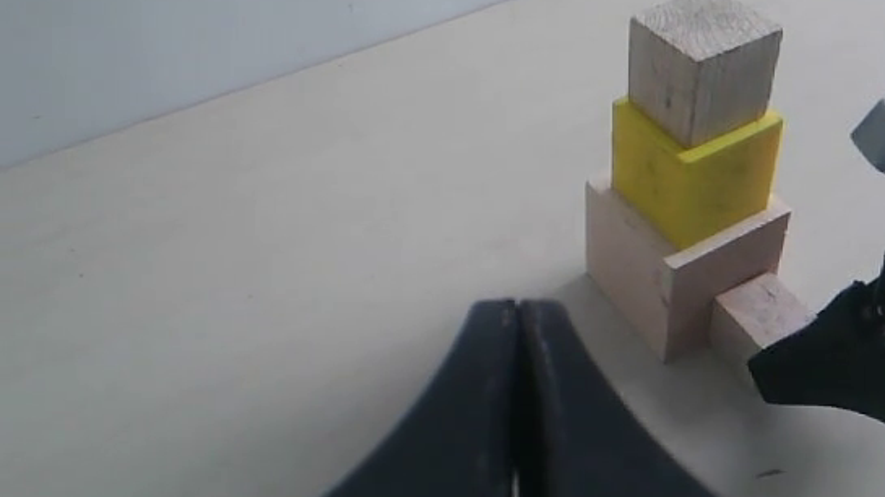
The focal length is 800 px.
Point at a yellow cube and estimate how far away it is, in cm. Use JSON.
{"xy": [699, 190], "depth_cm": 35.5}
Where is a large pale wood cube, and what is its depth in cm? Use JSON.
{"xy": [702, 49], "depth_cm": 32.3}
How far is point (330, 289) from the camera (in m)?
0.47
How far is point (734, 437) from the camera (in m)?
0.38
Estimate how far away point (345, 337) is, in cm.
43.9
